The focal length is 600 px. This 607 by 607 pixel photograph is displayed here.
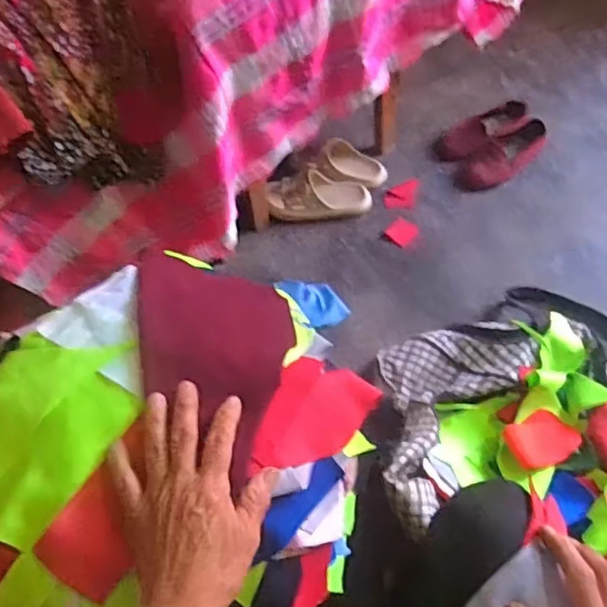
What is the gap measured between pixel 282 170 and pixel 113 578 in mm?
945

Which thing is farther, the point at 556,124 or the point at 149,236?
the point at 556,124

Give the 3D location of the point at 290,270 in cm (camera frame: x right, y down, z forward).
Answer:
(-2.6, -6.4, 118.2)

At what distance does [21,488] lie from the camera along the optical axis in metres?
0.449

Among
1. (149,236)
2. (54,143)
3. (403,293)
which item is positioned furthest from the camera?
(403,293)

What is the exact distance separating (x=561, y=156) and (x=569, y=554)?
113.5 cm

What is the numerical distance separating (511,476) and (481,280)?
0.426 metres

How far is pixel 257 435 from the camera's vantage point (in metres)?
0.469

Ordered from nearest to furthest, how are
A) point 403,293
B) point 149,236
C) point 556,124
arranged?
point 149,236 → point 403,293 → point 556,124

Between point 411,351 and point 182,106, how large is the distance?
0.521 metres

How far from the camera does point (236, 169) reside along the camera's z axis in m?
0.925

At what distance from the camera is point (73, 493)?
44.0 cm

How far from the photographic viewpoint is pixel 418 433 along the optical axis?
33.47 inches

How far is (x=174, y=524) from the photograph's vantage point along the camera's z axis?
40.4cm

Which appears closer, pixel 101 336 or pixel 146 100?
pixel 101 336

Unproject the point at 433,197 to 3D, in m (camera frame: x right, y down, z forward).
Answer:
(0.278, -0.227, 1.295)

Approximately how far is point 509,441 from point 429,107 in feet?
2.958

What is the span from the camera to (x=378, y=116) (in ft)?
4.238

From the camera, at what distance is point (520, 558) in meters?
0.459

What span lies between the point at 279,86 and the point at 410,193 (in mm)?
510

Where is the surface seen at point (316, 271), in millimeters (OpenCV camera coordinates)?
(25, -62, 1183)

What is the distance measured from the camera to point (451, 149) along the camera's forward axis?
137.4 cm

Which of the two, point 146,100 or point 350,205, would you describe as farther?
point 350,205
